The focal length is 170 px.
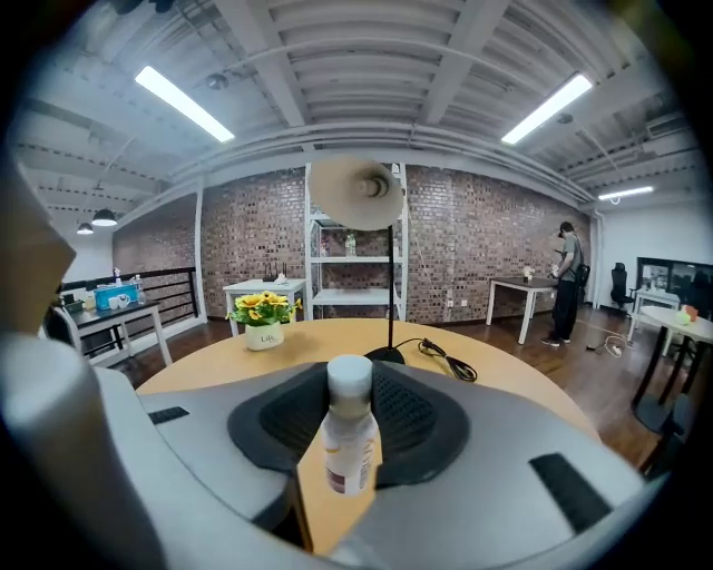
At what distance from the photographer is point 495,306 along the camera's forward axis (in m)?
2.243

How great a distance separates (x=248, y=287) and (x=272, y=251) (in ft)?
2.888

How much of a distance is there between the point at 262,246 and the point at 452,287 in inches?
113.83

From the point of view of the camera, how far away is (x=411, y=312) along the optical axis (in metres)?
2.317

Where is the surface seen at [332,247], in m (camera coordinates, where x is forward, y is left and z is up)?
(2.263, 0.280, 0.415)

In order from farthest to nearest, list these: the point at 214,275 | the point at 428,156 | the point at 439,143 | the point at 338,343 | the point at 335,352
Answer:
the point at 214,275, the point at 428,156, the point at 439,143, the point at 338,343, the point at 335,352

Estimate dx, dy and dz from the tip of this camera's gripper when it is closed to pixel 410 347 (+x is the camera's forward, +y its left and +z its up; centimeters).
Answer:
(38.7, -18.8, -16.8)

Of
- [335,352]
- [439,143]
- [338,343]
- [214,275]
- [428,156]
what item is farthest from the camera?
[214,275]

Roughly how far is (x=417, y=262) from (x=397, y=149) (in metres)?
1.685

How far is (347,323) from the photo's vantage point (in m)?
0.709

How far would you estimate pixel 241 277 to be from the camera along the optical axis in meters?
2.383

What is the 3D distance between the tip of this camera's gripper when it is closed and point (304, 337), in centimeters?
52.2

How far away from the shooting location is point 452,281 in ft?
7.388

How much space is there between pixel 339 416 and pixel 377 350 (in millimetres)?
381

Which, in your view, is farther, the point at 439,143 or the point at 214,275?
the point at 214,275

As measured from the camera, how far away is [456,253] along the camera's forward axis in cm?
221.3

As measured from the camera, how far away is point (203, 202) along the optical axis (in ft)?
7.407

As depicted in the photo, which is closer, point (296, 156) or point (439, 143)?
point (439, 143)

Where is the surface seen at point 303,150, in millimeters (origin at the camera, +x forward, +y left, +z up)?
(2128, 745, 1920)

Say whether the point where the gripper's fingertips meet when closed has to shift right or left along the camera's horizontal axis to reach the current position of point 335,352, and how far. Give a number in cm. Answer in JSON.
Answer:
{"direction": "left", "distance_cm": 4.5}

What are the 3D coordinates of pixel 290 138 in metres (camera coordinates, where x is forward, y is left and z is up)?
(1.740, 0.817, 1.817)

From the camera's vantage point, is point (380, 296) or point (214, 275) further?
point (214, 275)

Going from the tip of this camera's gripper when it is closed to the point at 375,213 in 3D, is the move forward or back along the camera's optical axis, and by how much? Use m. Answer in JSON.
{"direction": "forward", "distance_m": 0.173}

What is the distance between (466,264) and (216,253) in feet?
13.042

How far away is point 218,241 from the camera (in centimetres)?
232.9

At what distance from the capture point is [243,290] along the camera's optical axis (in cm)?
155.8

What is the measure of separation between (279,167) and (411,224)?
7.008 feet
